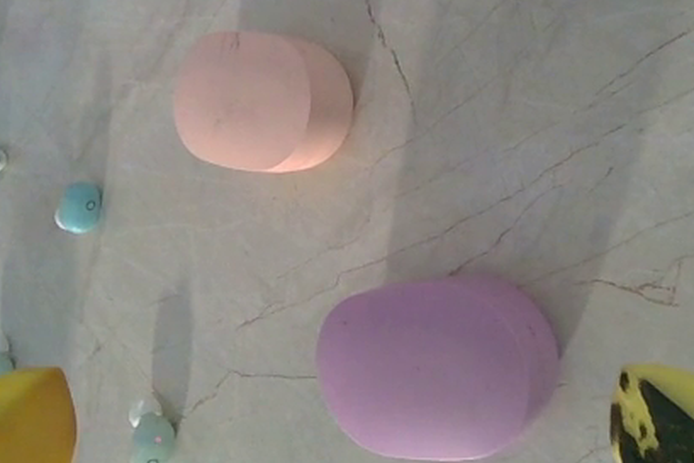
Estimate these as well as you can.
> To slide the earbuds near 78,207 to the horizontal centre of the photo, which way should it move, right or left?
Right
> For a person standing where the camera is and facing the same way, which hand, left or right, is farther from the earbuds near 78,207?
Right
